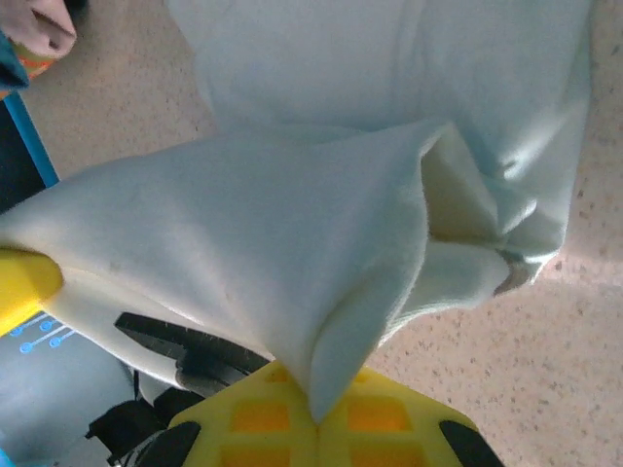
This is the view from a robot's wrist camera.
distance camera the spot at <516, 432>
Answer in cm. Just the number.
25.5

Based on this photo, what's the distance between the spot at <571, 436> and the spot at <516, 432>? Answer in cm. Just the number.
3.3

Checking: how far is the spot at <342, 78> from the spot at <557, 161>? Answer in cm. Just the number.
12.0

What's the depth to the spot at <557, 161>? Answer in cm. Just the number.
17.1

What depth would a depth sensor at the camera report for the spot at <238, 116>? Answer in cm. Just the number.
28.1

